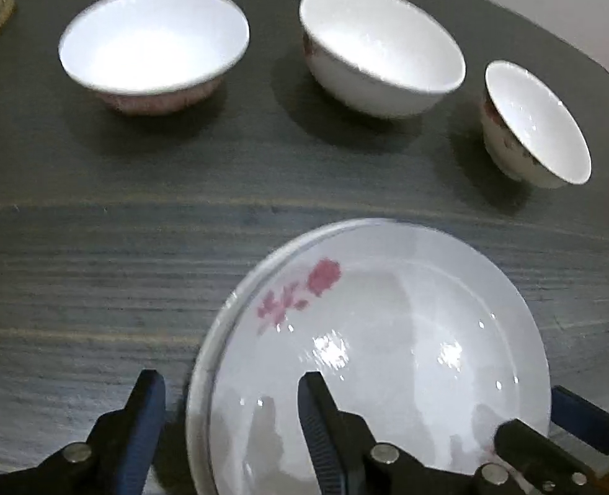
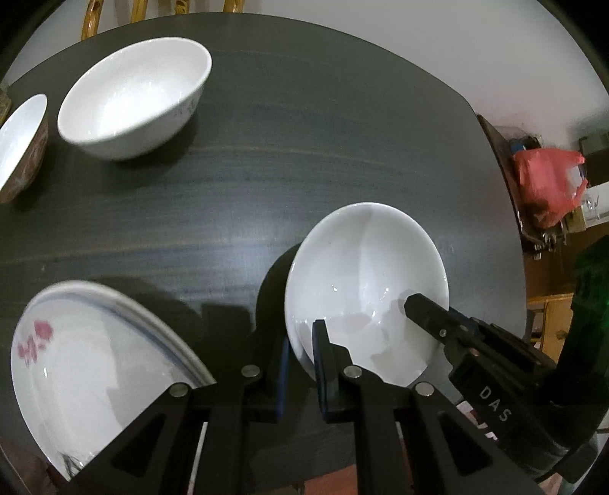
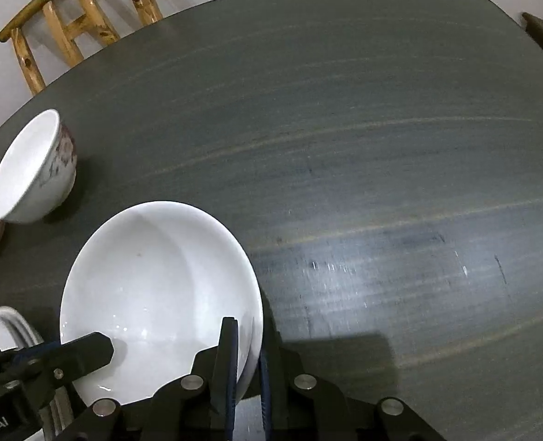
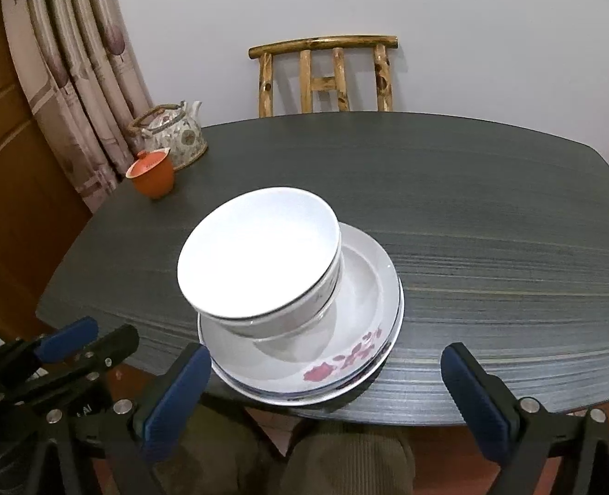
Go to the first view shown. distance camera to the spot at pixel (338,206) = 199 mm
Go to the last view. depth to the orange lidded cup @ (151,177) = 397 mm
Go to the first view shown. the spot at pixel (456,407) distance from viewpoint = 159 mm
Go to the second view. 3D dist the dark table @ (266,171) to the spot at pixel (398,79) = 269 mm
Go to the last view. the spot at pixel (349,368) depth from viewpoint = 171 mm
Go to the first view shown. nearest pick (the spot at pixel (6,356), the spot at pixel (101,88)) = the spot at pixel (6,356)
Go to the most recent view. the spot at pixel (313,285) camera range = 139 mm
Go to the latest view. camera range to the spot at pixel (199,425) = 228 mm
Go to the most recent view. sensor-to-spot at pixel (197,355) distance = 94 mm
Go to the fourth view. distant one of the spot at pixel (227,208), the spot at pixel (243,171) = the spot at pixel (243,171)
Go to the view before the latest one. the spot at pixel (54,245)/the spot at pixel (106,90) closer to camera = the spot at pixel (54,245)
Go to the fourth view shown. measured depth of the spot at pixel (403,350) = 206 mm
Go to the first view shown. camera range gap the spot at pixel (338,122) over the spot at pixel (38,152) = 53 mm
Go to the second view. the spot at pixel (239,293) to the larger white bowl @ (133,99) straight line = 166 mm
